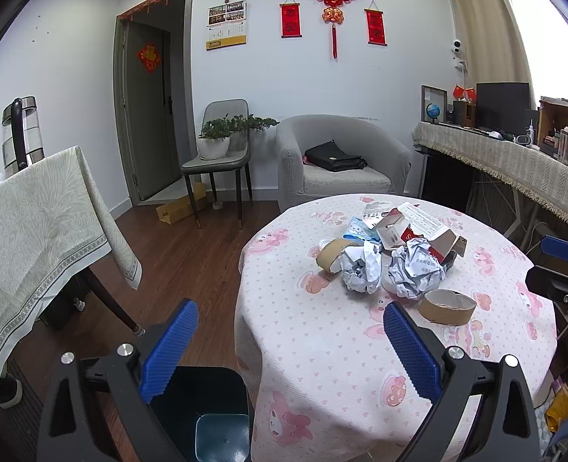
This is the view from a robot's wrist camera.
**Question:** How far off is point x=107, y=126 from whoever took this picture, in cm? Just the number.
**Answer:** 151.1

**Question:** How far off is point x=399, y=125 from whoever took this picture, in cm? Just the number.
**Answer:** 148.0

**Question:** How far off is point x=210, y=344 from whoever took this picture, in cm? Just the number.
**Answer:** 73.2

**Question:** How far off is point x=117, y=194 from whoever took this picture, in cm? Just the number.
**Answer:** 181.4

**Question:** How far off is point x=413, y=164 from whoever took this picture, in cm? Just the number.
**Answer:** 149.0

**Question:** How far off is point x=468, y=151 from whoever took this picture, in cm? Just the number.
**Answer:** 90.2

